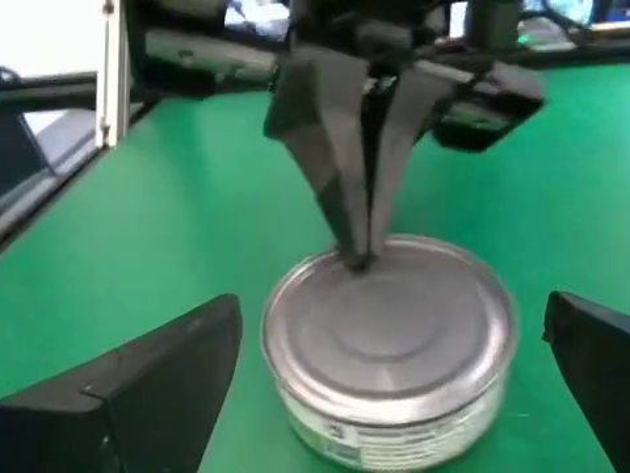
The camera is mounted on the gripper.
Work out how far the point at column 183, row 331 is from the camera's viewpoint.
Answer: 3.3 inches
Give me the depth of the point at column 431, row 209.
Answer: 10.2 inches
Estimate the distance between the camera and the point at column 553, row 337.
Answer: 3.9 inches
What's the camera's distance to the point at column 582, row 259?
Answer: 8.1 inches
